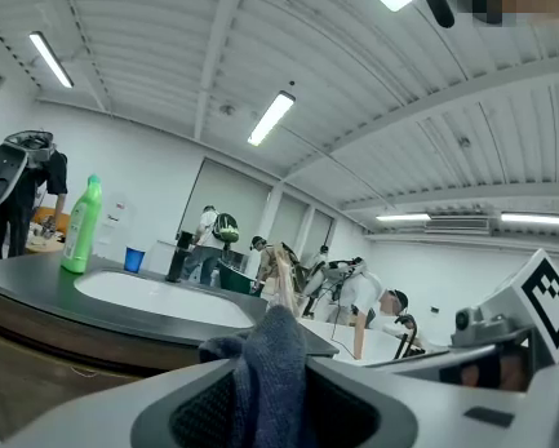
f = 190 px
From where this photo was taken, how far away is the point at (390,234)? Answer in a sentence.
Relative to the camera, the point at (390,234) sits at a depth of 15.6 ft.
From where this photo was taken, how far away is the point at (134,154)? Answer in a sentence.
Relative to the camera, the point at (134,154) sits at a depth of 10.1 ft.
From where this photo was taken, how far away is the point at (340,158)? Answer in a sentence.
Relative to the camera, the point at (340,158) sits at a depth of 10.6 ft.
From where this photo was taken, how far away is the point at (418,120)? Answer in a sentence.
Relative to the camera, the point at (418,120) sits at a depth of 5.8 ft.
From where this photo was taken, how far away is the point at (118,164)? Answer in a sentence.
Relative to the camera, the point at (118,164) sits at a depth of 9.6 ft.
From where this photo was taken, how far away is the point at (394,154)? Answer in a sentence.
Relative to the camera, the point at (394,154) sits at a depth of 8.7 ft.
